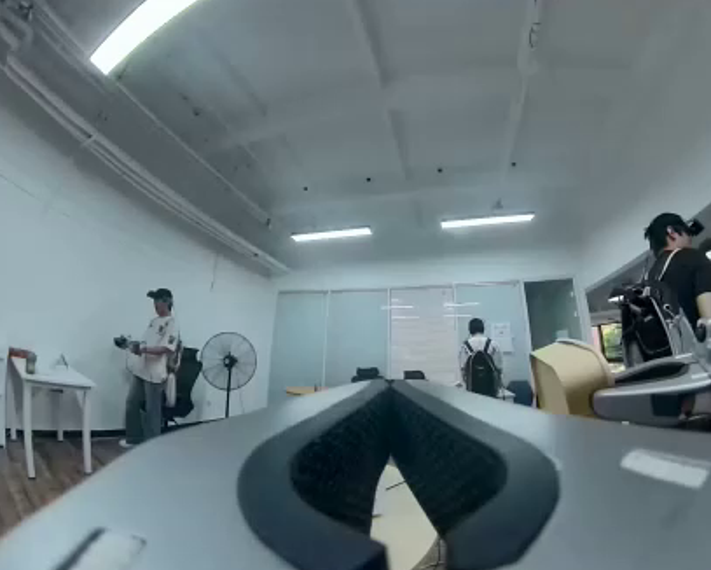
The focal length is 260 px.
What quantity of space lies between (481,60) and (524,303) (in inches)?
143.28

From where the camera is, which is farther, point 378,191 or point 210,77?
point 378,191

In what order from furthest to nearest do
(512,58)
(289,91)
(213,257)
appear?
1. (213,257)
2. (289,91)
3. (512,58)

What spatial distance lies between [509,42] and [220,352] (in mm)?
5199

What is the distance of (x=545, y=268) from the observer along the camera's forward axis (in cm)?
388.5

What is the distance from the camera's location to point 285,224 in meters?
5.252

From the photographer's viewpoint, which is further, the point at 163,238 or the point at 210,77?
the point at 163,238

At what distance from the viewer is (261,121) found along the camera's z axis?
2965mm

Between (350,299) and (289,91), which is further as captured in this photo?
(350,299)

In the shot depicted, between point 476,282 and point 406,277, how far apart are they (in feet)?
4.129

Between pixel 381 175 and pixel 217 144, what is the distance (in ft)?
8.226

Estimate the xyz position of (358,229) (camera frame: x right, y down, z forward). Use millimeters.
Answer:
(40, -784, 3689)

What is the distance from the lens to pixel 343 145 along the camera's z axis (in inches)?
131.16

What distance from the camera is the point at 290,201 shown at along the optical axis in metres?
4.739

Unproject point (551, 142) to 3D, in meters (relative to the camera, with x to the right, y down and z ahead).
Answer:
(2.613, -1.916, 2.636)

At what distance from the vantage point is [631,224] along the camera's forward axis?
2514 mm

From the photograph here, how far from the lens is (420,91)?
2.378 metres

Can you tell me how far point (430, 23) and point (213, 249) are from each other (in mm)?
4253

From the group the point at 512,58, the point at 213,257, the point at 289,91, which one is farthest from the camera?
the point at 213,257

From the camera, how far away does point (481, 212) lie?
445.7 cm

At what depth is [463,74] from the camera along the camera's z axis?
81.52 inches

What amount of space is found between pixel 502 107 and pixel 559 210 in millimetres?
2873

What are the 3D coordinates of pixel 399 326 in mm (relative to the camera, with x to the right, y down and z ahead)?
(742, 719, 4480)
